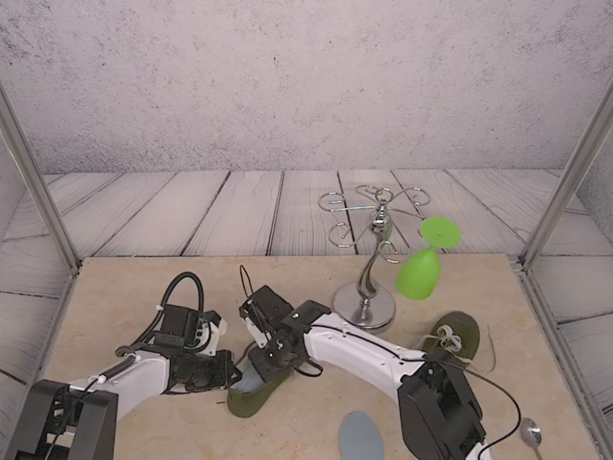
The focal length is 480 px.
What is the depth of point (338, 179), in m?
1.10
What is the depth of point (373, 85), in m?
0.94
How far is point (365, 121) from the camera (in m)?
1.00
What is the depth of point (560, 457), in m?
0.90
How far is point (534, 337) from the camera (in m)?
1.08
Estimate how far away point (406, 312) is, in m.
1.13
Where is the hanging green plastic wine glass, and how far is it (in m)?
(418, 273), 0.966 m
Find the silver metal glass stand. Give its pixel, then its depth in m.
(372, 214), 0.924 m
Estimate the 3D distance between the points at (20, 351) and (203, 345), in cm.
45.8
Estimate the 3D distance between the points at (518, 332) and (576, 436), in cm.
24.7
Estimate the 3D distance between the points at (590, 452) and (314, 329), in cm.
62.4
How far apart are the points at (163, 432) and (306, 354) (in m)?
0.38
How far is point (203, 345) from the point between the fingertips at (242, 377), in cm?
13.6
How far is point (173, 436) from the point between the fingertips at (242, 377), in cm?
17.4
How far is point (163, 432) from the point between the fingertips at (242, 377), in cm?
18.8
